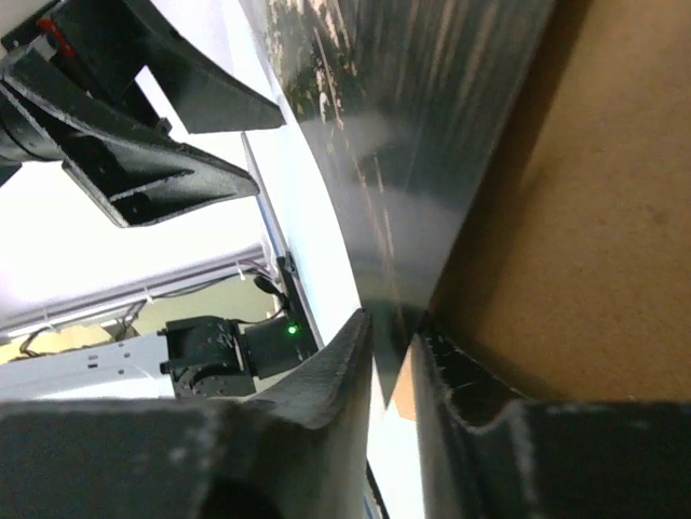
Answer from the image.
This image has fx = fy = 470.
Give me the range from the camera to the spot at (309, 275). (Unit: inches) The camera is 16.7 in from the spot at (309, 275).
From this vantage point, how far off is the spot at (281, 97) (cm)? 30.1 cm or so.
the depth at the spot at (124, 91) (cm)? It's 28.9 cm away.
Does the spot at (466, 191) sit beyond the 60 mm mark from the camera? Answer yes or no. yes
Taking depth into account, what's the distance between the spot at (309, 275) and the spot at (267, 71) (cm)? 17.5 cm
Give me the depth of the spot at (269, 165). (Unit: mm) Roughly 473 mm.
